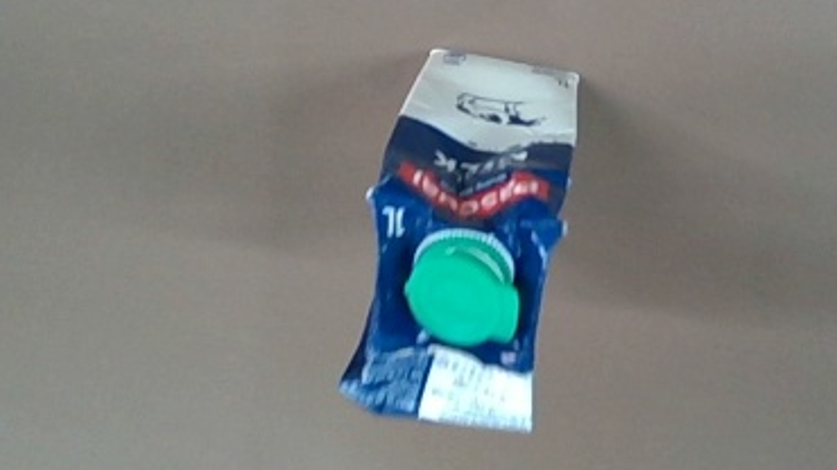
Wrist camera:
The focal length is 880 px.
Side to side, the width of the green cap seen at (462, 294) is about 3 centimetres.
